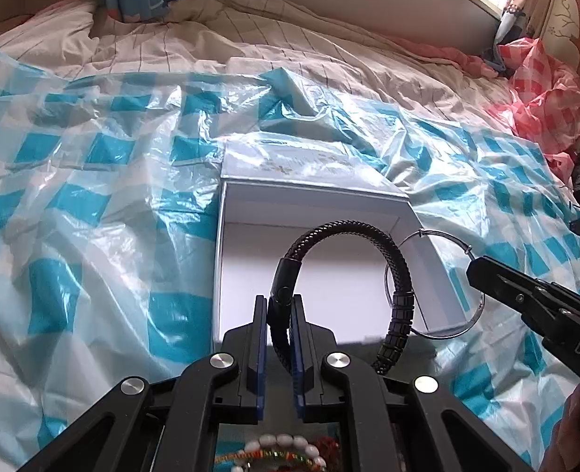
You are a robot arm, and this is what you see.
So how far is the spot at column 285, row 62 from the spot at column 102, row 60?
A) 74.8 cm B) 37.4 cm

B

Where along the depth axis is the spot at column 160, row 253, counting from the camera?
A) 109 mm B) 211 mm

B

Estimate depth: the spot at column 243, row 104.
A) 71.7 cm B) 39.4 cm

B

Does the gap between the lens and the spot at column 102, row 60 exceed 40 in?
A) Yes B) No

B

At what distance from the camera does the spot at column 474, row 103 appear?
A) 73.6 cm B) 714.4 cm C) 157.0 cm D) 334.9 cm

A

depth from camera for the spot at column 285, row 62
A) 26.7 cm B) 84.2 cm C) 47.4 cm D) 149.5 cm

C

